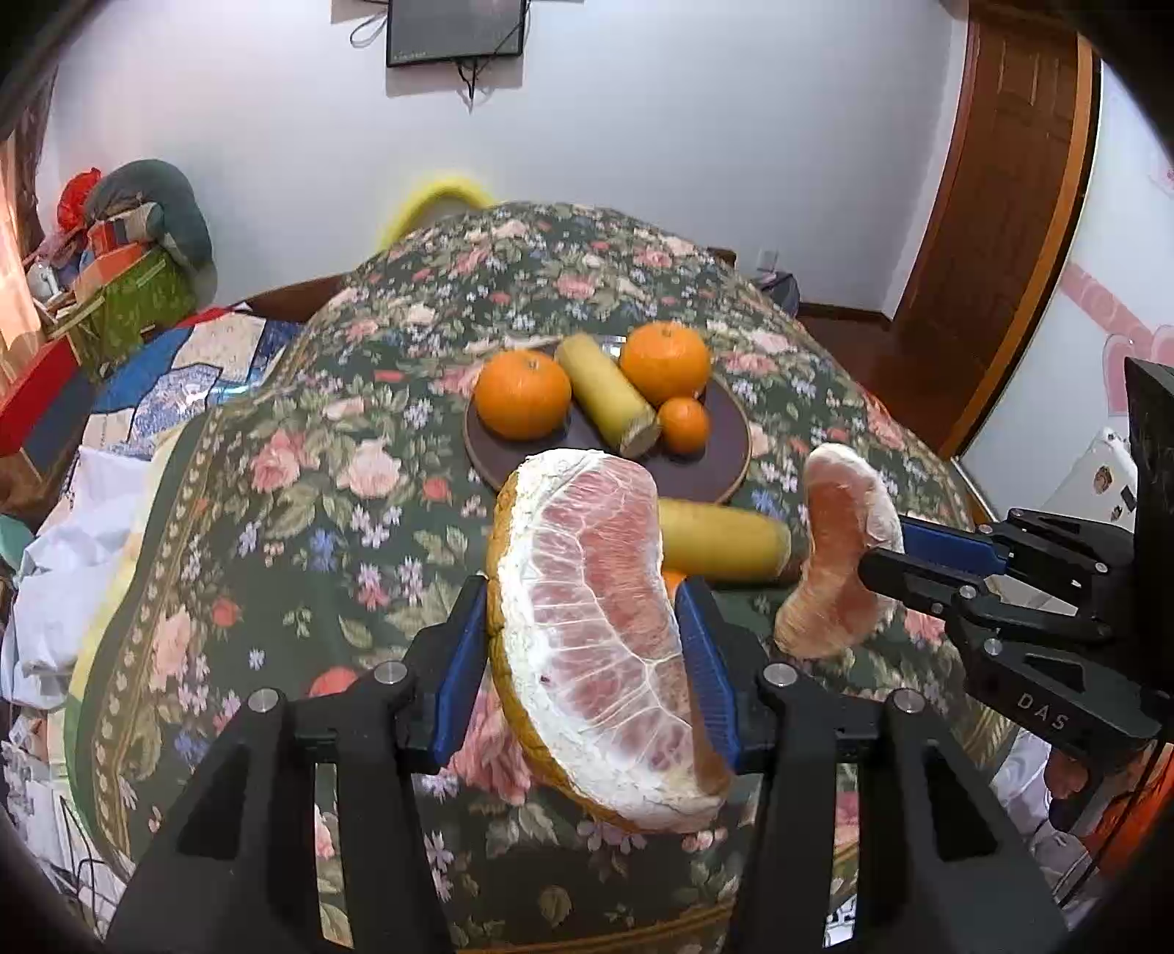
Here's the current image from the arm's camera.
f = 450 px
To bring the brown plate at pixel (x=706, y=478) to the small orange at pixel (x=523, y=389), is the motion to the right or to the left in the image? Answer in JSON. Answer: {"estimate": "left"}
Quick one: the small orange at pixel (x=523, y=389) narrower than 100mm? Answer in JSON. Answer: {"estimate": true}
